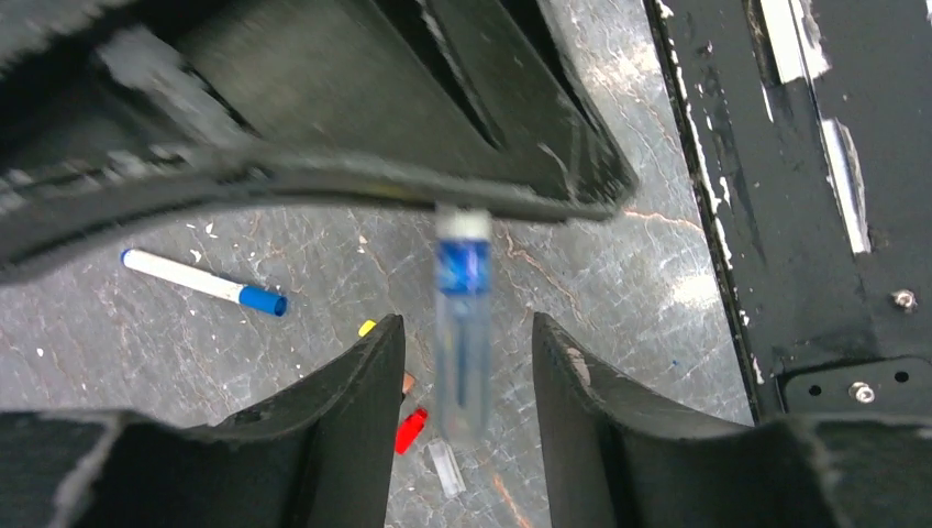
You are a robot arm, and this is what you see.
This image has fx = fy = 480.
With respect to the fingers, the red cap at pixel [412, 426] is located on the left.
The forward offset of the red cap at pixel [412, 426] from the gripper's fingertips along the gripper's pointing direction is 4.1 centimetres.
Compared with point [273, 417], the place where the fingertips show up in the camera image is higher.
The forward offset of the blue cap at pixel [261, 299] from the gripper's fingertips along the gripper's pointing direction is 11.7 centimetres.
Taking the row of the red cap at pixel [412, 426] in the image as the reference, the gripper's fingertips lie above it.
